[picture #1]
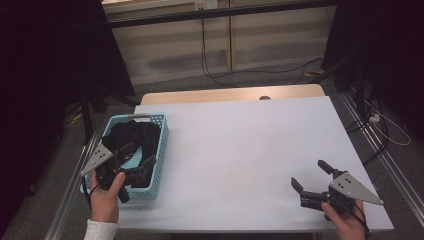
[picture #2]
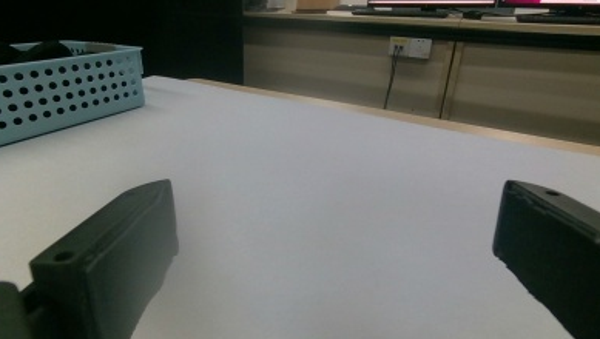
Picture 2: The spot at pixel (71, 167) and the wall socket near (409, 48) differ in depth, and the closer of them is the spot at pixel (71, 167).
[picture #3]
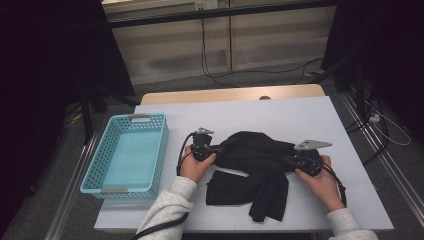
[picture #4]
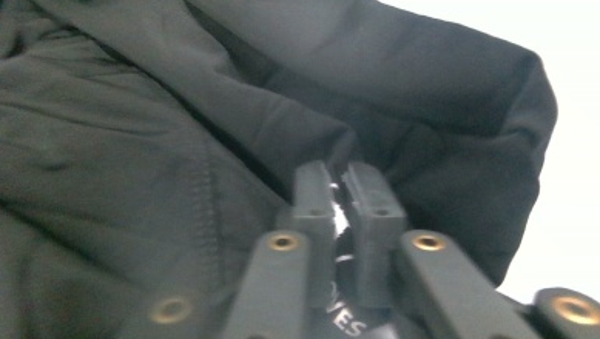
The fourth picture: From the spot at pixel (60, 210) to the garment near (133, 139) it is 3.9 centimeters.
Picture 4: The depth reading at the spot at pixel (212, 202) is 12.3 centimeters.
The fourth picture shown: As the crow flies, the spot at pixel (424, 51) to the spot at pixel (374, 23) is 2.3 centimeters.
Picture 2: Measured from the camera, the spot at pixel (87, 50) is 53.5 centimeters away.
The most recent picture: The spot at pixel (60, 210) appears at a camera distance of 13.0 centimeters.
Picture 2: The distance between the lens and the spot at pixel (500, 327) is 17.3 centimeters.
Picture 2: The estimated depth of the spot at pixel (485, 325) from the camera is 17.5 centimeters.
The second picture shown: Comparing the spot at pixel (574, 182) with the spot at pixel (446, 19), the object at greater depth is the spot at pixel (446, 19).
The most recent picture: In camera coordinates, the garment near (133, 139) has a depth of 13.4 centimeters.
